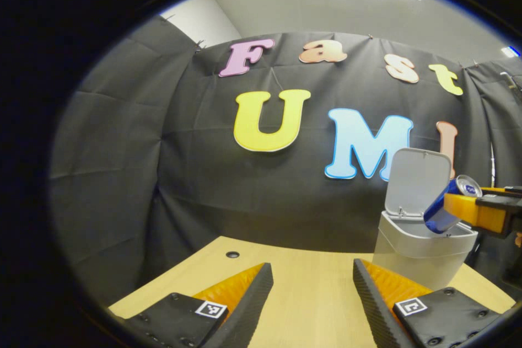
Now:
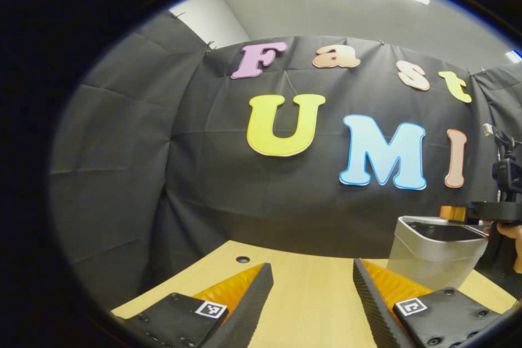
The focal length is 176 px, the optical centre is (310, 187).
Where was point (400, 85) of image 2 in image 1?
[388, 78]
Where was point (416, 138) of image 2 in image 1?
[404, 131]
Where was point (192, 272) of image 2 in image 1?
[184, 268]
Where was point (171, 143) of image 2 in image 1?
[162, 142]
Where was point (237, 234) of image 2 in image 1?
[227, 230]
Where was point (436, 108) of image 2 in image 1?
[425, 100]
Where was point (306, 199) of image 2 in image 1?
[293, 194]
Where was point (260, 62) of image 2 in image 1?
[247, 60]
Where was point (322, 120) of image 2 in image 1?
[308, 115]
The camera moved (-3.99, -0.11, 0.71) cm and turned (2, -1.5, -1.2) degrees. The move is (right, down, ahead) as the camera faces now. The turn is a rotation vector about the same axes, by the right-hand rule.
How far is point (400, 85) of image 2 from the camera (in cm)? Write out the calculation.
In image 1: (388, 78)
Lens distortion: too large to triangulate
Estimated depth ≈ 71.7 cm
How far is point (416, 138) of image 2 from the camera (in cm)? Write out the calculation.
In image 1: (404, 131)
Lens distortion: too large to triangulate
Estimated depth ≈ 70.0 cm
